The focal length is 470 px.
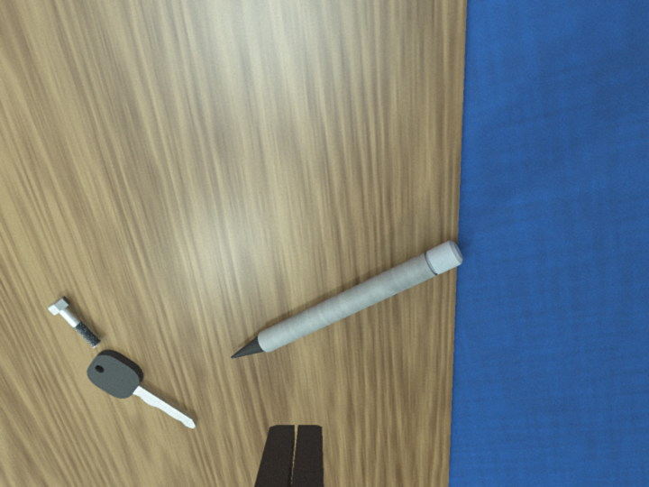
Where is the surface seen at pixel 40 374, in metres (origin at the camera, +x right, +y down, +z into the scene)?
(-0.124, 0.057, 0.205)

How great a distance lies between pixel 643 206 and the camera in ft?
0.433

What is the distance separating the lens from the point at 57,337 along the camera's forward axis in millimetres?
192

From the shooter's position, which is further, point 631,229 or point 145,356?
point 145,356

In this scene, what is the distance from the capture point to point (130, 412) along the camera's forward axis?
0.679ft

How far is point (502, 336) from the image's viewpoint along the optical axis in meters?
0.160

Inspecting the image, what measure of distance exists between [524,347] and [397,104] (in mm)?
93

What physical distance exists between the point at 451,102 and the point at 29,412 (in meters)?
0.226

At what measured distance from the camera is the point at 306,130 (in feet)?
0.446

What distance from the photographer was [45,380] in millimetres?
206

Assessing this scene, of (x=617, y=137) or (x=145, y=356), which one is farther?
(x=145, y=356)

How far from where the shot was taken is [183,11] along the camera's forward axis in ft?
0.414

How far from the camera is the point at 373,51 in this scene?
123mm

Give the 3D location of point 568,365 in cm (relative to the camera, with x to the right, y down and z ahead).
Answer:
(8.3, 4.2, 16.1)

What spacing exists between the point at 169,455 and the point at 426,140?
18.2 centimetres

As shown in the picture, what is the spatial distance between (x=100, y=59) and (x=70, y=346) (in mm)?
118

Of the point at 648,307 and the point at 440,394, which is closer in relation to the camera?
the point at 648,307
